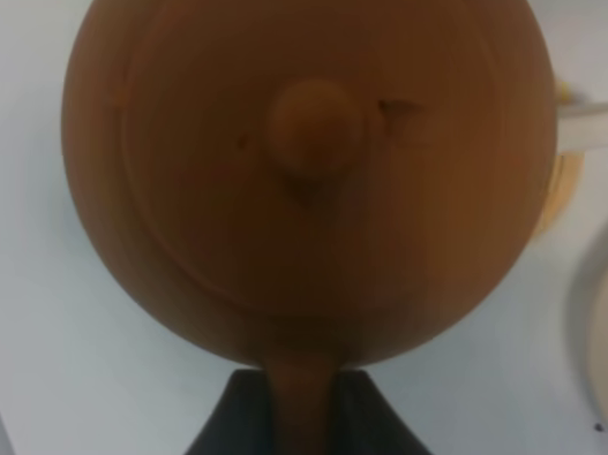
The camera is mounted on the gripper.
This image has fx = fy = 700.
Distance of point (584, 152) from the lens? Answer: Around 20cm.
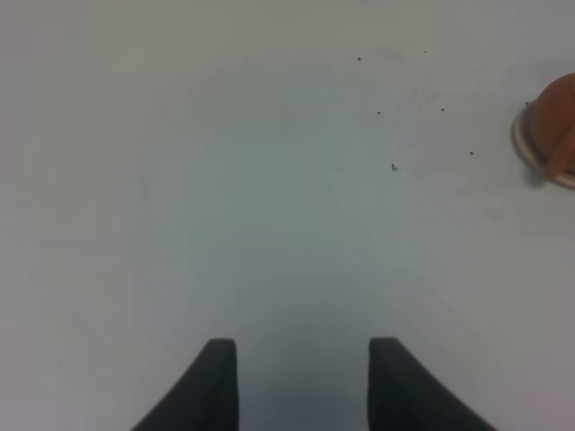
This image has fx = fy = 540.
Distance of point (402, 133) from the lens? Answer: Around 42cm.
